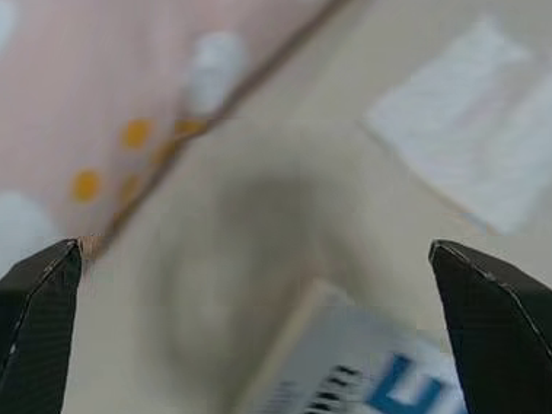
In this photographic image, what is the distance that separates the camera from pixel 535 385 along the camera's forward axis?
0.08 meters

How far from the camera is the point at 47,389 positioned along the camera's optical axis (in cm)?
8.5

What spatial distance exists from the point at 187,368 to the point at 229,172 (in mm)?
93

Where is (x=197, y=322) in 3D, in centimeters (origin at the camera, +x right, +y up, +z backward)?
(-3.6, -5.2, -26.7)

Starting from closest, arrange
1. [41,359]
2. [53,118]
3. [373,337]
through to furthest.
[41,359], [53,118], [373,337]

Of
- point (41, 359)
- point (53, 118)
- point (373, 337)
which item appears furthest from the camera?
point (373, 337)

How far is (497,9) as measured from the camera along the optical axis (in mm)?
331

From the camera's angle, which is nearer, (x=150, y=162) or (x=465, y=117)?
(x=150, y=162)

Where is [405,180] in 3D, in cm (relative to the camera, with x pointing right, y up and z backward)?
(6.1, 1.3, -29.4)

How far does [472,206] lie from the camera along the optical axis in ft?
0.95

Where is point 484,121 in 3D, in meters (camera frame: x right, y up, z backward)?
(0.102, 0.043, -0.305)

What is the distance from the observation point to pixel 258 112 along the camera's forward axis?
0.30 metres

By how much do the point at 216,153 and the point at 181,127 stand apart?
62mm

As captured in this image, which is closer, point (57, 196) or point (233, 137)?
point (57, 196)

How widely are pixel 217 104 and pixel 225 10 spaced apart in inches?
1.52

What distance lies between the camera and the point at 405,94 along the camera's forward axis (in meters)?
0.31

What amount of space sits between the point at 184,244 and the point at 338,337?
81 millimetres

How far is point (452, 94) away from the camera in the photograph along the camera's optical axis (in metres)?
0.31

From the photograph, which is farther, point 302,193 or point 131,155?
point 302,193

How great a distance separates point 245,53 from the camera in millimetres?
228

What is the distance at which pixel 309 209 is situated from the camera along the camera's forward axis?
0.29 meters

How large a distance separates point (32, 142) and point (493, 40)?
0.24m

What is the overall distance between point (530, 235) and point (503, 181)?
0.090 feet
